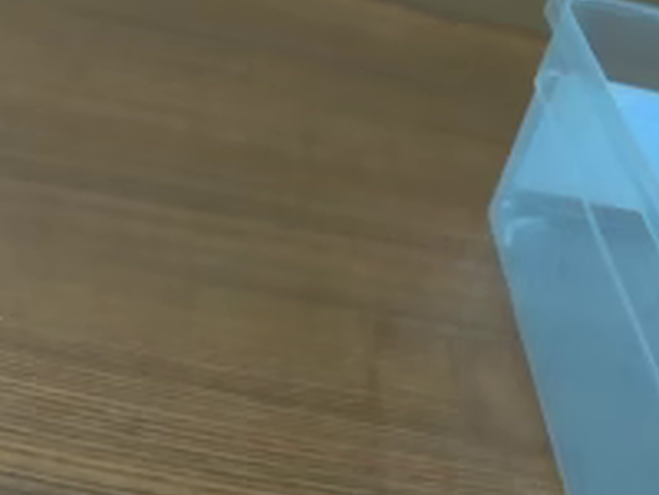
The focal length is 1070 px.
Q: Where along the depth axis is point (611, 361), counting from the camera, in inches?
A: About 12.7in
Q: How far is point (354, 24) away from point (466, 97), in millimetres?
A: About 78mm
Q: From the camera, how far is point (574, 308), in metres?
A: About 0.355m
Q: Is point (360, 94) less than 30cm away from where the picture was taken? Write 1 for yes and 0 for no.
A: 0
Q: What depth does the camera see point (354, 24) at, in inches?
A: About 22.8in
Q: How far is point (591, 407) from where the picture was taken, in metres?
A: About 0.332m
